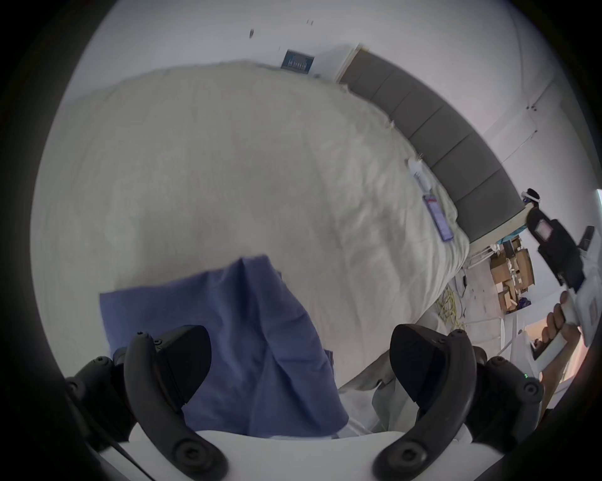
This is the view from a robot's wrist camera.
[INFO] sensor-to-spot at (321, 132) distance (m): 0.383
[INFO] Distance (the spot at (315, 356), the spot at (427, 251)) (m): 0.376
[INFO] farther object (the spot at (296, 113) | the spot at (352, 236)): spot at (296, 113)
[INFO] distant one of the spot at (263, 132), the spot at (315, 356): spot at (263, 132)
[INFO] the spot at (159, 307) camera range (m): 0.142
